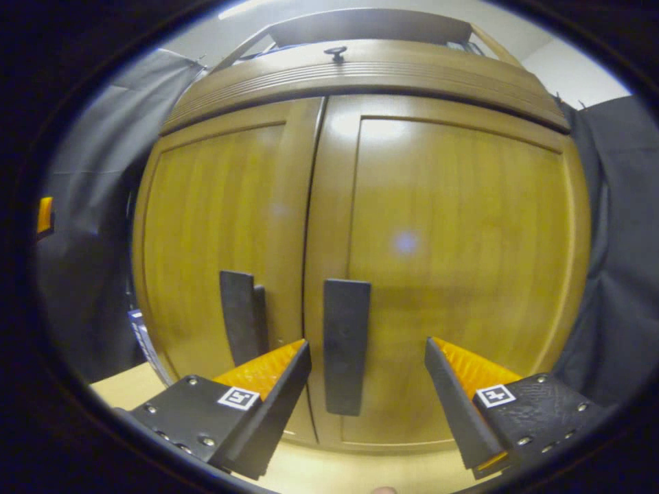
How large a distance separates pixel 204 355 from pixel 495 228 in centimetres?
34.0

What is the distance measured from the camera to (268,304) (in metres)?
0.177

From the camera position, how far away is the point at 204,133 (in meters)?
0.199

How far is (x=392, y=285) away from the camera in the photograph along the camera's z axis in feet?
0.504

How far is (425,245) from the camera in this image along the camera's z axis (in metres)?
0.147

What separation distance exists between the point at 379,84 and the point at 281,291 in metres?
0.228

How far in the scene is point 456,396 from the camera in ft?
0.218

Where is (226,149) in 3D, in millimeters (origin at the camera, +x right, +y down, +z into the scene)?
(-111, -111, 190)

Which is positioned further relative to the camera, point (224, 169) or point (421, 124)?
point (224, 169)

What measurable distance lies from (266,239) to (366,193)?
0.294ft

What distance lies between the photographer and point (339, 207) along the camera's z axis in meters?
0.161

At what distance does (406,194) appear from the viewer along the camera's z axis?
5.87 inches

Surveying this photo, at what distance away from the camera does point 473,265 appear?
13.9cm

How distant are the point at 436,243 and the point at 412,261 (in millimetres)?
23

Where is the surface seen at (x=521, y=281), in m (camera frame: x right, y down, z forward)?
(0.154, 0.032, 0.128)

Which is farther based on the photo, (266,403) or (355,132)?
(355,132)

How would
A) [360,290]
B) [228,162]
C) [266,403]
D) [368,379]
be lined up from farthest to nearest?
[228,162]
[368,379]
[360,290]
[266,403]

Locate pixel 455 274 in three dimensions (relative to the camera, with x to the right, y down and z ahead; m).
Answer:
(0.092, 0.023, 0.142)

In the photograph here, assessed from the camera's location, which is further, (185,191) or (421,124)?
(185,191)

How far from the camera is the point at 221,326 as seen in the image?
0.197m

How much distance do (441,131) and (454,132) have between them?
12mm

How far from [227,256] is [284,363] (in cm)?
12.0

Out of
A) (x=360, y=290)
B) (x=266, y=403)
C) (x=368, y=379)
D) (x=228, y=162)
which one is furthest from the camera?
(x=228, y=162)
